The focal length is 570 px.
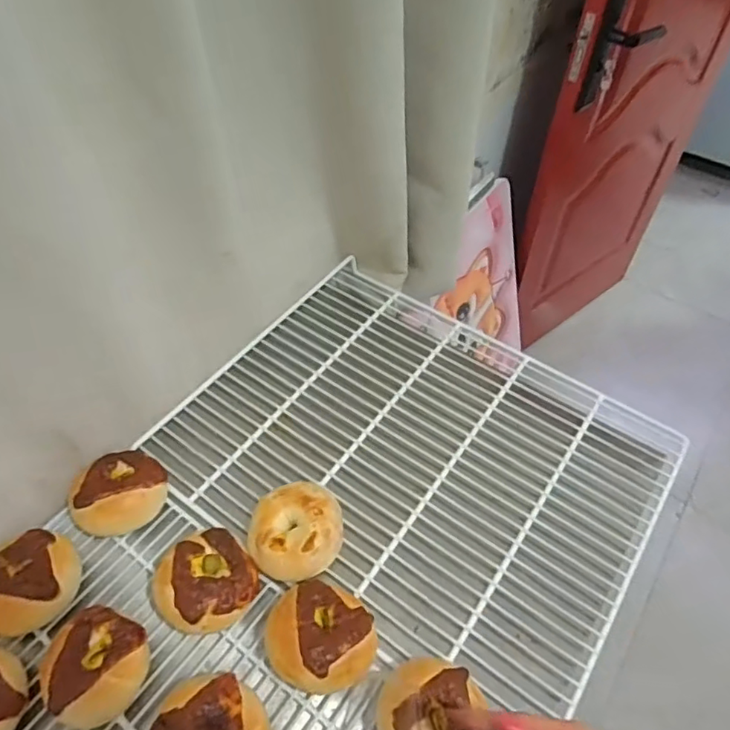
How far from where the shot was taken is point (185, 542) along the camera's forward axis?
626 mm

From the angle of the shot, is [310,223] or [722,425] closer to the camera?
[310,223]

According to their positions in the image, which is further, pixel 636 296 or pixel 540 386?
pixel 636 296

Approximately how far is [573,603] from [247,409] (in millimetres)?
477

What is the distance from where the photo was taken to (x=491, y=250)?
4.352ft

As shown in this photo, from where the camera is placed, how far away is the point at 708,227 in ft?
5.910

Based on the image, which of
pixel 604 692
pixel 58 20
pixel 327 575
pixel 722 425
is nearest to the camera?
pixel 58 20

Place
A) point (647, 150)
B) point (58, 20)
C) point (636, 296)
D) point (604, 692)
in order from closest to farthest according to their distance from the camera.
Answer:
point (58, 20) < point (604, 692) < point (647, 150) < point (636, 296)

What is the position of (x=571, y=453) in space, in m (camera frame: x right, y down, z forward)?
(0.274, 0.117, 0.761)

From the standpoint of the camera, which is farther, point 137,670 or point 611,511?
point 611,511

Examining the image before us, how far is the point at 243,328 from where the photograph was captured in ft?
2.787

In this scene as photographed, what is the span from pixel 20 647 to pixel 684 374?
1922 millimetres

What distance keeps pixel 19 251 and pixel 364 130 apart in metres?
0.435

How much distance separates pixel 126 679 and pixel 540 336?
1831 millimetres

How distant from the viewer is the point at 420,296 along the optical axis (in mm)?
1026

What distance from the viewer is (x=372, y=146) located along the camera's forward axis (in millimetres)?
757

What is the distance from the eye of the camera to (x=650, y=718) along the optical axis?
3.956ft

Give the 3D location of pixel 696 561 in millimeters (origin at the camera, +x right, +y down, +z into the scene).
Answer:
(805, 478, 1395)

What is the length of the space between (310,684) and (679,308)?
179.4 cm

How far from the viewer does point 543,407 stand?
81.5 centimetres

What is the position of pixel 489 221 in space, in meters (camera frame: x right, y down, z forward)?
(0.275, -0.316, 1.267)

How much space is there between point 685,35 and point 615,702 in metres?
1.445

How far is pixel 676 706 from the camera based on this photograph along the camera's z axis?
120.9cm
